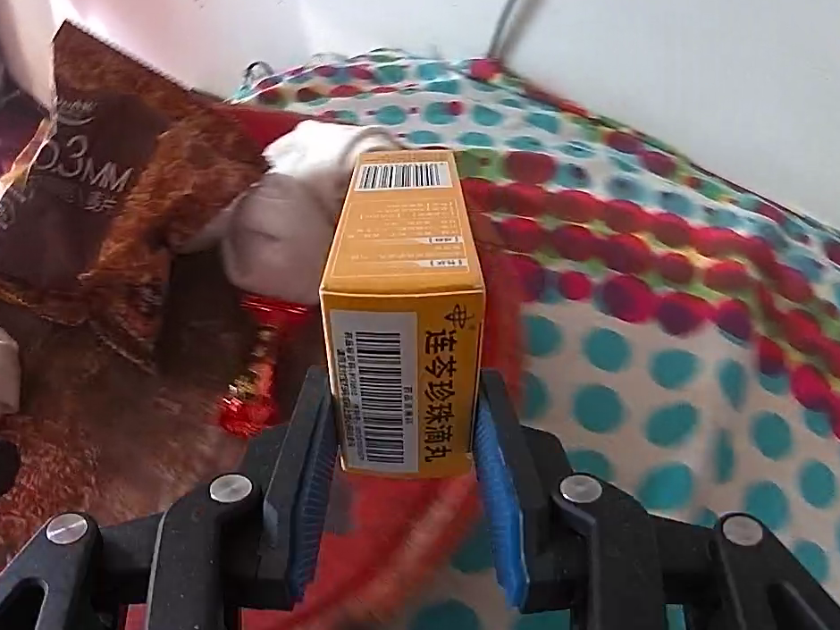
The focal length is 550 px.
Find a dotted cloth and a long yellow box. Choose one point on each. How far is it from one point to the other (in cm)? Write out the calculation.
Dotted cloth: at (705, 362), depth ≈ 22.1 cm
Long yellow box: at (402, 285), depth ≈ 9.5 cm
Difference in the image plane ≈ 14.7 cm
Depth difference = 22.1 − 9.5 = 12.6 cm
Straight-line distance = √(difference in the image plane² + depth difference²) = √(14.7² + 12.6²) = 19.4 cm
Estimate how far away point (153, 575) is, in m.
0.06
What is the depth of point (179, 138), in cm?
21.0
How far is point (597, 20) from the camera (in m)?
0.35
